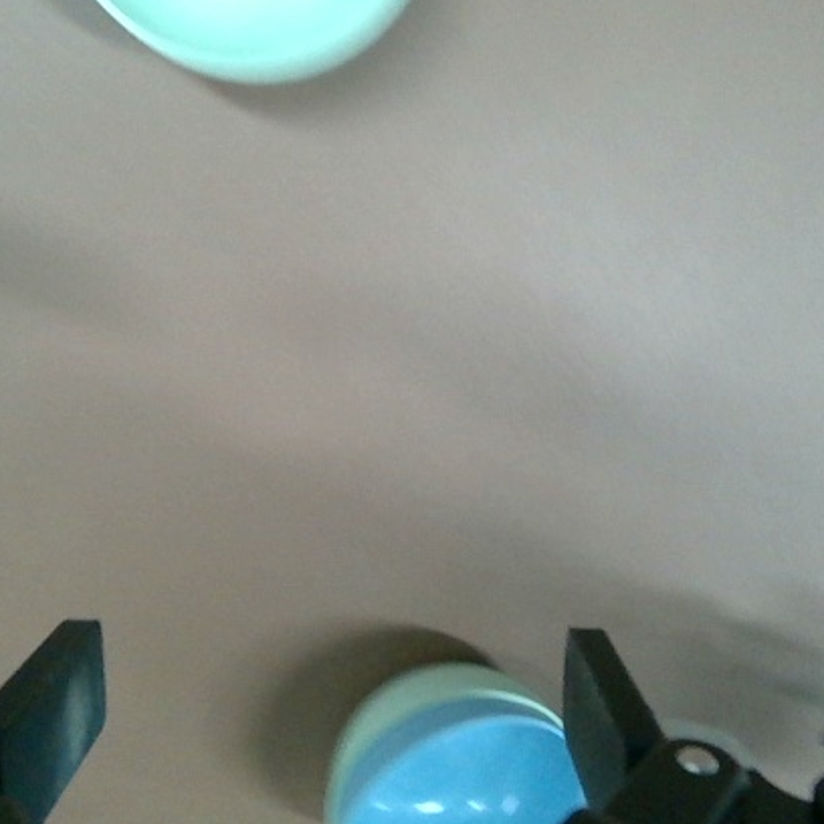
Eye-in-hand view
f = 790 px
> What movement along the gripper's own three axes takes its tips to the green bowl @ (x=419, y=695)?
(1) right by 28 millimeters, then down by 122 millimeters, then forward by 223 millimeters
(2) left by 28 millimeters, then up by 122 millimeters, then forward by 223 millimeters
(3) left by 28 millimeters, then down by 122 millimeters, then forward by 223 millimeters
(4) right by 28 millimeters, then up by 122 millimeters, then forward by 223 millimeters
(1)
